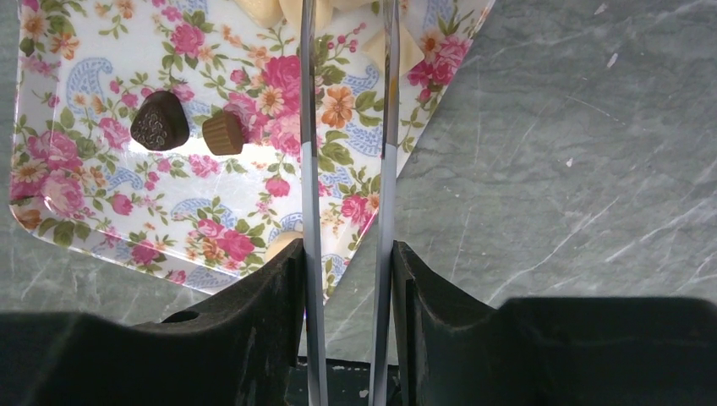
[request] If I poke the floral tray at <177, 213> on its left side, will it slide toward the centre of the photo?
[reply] yes
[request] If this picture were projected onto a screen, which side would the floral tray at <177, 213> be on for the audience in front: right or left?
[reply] left
